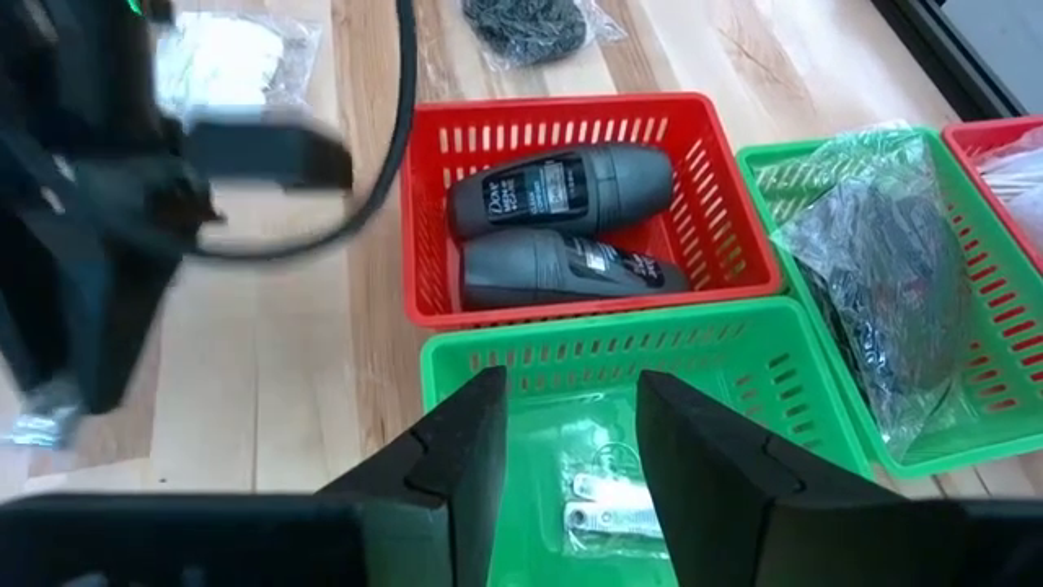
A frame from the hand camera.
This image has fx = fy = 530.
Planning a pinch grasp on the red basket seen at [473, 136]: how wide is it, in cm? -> 15.1cm.
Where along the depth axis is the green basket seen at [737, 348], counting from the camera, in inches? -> 9.2in.
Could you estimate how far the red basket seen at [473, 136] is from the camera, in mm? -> 262mm.
